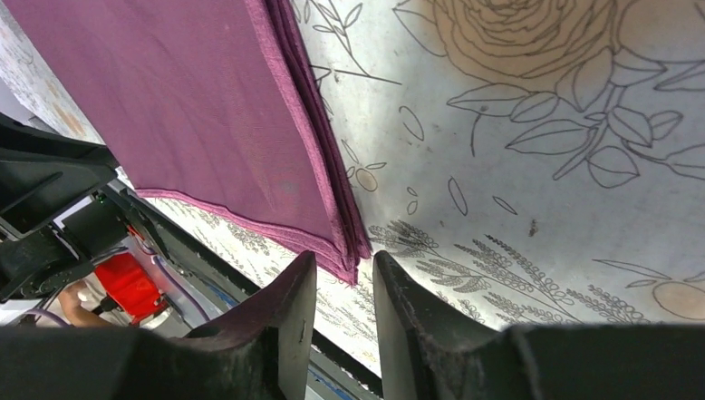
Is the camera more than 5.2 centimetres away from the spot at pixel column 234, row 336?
Yes
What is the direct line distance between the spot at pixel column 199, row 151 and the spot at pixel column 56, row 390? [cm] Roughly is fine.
19 centimetres
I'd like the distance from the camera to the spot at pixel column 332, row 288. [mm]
215 millimetres
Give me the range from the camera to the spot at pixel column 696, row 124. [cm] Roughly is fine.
7 centimetres
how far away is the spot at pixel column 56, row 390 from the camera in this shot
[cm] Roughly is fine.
3 centimetres
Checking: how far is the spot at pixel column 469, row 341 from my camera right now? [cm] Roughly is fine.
7 centimetres
